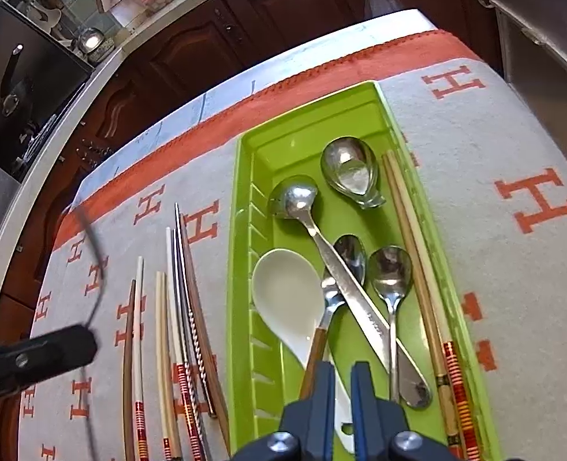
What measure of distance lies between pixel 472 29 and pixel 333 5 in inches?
17.00

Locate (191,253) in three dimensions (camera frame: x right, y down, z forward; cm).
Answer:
(-8.3, 1.9, 30.9)

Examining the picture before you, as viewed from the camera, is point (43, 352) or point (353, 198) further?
point (353, 198)

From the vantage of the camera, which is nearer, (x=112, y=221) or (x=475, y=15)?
(x=112, y=221)

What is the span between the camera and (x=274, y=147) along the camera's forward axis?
0.290 metres

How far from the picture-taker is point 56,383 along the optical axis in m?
0.335

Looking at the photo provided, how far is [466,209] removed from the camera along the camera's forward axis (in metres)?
0.201

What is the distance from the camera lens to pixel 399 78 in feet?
1.013

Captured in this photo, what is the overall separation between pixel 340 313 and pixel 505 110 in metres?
0.206

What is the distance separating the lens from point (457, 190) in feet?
0.694

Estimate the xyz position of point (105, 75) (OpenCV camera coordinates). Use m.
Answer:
(-0.518, -0.451, 0.853)

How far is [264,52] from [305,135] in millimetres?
856

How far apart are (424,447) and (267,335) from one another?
143 millimetres

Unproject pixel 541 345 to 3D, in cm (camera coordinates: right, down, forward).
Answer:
(12.9, 5.5, 13.6)

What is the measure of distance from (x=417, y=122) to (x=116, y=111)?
0.903 m

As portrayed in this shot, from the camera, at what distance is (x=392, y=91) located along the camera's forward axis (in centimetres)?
30.1

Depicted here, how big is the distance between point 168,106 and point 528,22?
3.582 ft

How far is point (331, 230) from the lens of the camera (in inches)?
9.48

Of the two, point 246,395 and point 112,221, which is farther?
point 112,221

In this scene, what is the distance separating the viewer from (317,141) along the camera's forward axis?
0.283 meters

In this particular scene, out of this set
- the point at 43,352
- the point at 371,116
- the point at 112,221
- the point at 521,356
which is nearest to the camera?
the point at 43,352

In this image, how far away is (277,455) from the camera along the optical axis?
0.225 ft

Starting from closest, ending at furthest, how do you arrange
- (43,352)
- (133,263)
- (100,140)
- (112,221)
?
(43,352) → (133,263) → (112,221) → (100,140)
